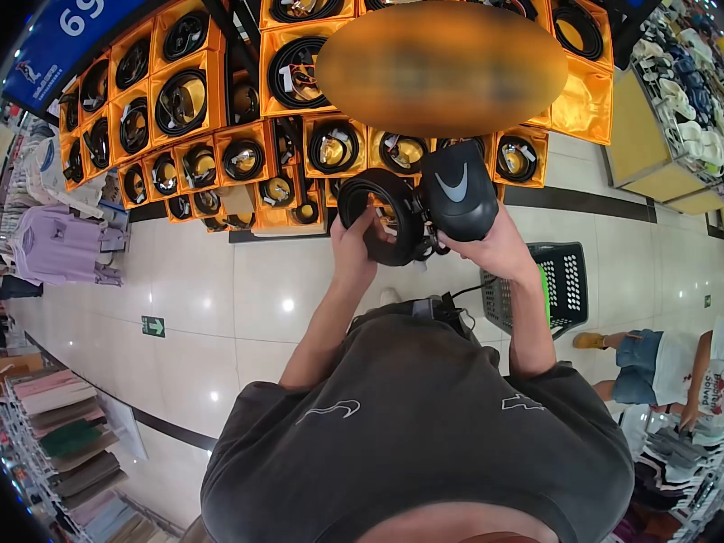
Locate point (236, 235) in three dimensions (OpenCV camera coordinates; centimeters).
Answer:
(-79.2, -22.0, 162.3)

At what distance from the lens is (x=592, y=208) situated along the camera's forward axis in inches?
59.00

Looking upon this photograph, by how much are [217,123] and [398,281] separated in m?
1.441

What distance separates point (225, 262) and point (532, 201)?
2019mm

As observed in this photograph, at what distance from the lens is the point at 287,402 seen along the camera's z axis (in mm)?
311

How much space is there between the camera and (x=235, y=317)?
162.1 cm

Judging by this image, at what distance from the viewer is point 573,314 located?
103.9 cm

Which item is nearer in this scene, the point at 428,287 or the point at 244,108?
the point at 244,108

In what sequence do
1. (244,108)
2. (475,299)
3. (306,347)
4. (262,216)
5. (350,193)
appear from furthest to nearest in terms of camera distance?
(475,299)
(262,216)
(244,108)
(306,347)
(350,193)

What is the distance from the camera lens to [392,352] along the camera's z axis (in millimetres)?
378

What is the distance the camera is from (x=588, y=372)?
4.722 feet

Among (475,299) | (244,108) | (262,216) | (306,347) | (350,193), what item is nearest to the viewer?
(350,193)

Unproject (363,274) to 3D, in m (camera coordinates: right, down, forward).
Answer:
(0.001, 0.004, 0.365)

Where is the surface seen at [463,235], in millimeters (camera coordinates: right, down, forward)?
(100, -36, 263)

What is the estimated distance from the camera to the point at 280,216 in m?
1.304

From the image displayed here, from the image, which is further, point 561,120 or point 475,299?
point 475,299

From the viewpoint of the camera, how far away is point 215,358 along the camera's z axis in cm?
160.2

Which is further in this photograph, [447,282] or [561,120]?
[447,282]

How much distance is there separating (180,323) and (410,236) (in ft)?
6.445

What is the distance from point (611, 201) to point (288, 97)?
96.00 inches

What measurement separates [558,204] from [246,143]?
73.35 inches

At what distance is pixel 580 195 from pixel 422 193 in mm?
2004

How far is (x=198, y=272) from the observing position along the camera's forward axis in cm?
164.1
